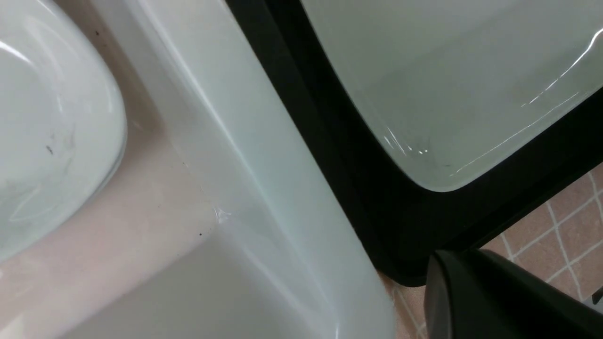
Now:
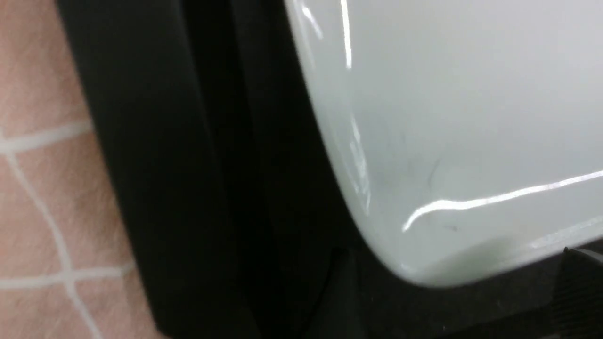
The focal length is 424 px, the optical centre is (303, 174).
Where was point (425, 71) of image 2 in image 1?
[427, 89]
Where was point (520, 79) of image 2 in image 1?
[469, 80]
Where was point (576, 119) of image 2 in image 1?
[501, 89]
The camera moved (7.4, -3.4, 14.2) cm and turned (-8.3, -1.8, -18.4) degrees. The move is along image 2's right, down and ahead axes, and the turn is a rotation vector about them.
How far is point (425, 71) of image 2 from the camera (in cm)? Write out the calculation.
Same point in image 1: (427, 89)
Lens distortion: small
Without the rotation = (427, 89) rotated by (8.3, 1.8, 18.4) degrees = (477, 71)
Disparity in x = 477 - 425 = 52 px
Pixels from centre = 477 - 303 = 174 px
Depth = (focal length * move right - pixels from centre * move ahead) / disparity = (424 * 7.4 - 174 * 14.2) / 52 = (3137.6 - 2470.8) / 52 = 666.8 / 52 = 12.8 cm
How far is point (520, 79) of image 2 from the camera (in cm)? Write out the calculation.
Same point in image 1: (469, 80)
Lens distortion: small
Without the rotation = (469, 80) rotated by (8.3, 1.8, 18.4) degrees = (523, 76)
Disparity in x = 523 - 520 = 3 px, too small to triangulate
Depth: about 13.6 cm
